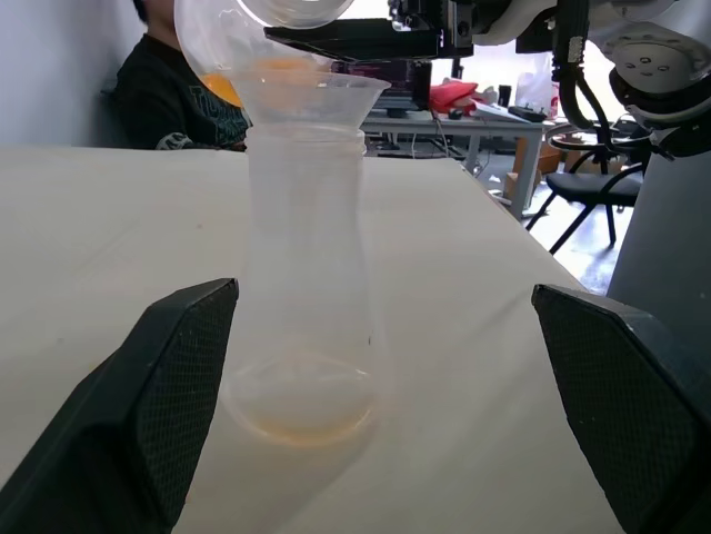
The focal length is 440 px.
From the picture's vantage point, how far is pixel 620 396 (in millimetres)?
70

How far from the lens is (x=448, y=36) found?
187 millimetres

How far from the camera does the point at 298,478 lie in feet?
0.595

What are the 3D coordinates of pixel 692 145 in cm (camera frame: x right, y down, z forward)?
(23.2, -8.5, 29.9)

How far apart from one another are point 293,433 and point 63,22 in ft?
3.144

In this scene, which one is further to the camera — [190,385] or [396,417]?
[396,417]

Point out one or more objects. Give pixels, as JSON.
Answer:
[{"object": "single funnel", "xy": [314, 91]}, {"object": "bottle", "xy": [302, 278]}]

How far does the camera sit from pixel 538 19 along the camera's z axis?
0.197 metres

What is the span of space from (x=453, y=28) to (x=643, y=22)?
135mm

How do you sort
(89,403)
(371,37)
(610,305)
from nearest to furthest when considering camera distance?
1. (89,403)
2. (610,305)
3. (371,37)

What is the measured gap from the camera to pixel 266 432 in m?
0.201

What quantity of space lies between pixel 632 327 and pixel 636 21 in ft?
0.829

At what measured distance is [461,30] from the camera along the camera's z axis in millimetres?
189

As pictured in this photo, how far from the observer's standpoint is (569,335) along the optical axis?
3.42 inches

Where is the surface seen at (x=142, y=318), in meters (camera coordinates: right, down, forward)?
(-0.035, 0.008, 0.071)

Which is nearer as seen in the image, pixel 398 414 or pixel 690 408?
pixel 690 408

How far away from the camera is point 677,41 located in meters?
0.246

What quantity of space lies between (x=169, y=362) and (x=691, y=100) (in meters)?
0.342
